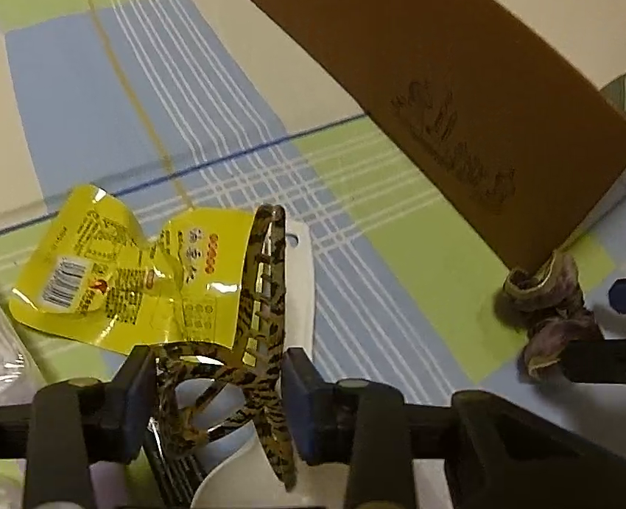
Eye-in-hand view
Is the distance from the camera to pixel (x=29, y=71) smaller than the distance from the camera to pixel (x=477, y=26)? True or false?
false

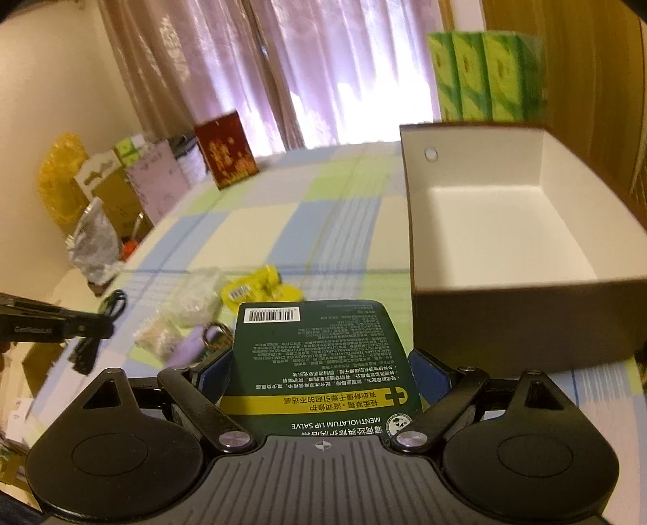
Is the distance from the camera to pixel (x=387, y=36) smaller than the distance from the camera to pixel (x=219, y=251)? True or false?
false

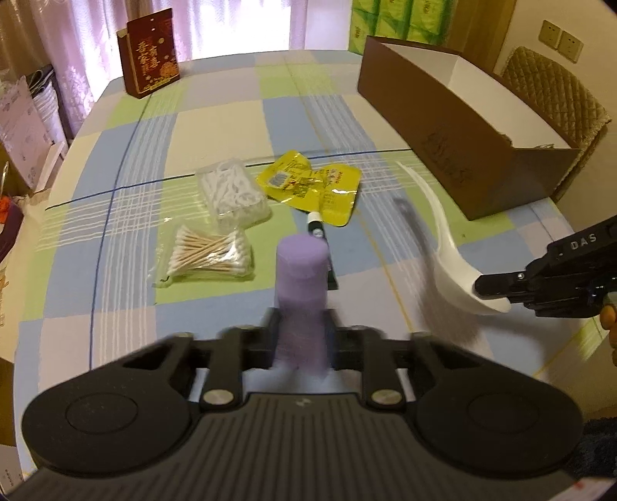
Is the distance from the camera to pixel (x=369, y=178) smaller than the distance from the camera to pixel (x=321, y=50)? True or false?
true

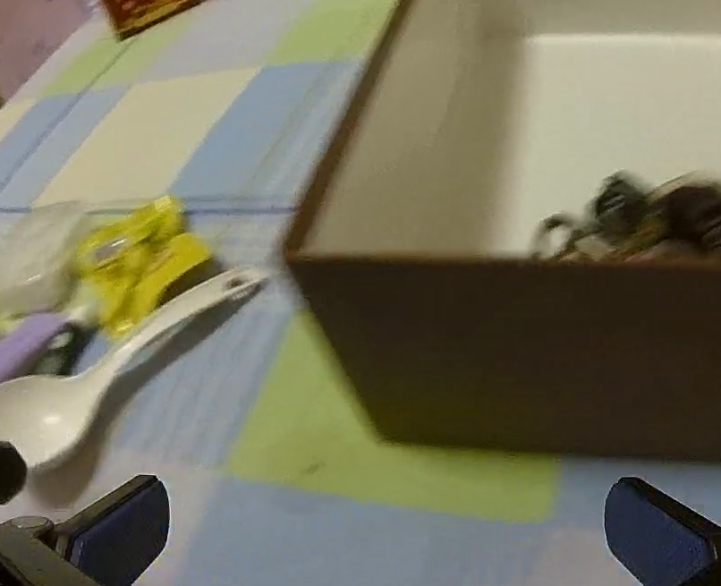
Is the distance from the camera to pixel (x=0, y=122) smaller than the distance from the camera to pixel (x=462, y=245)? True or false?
false

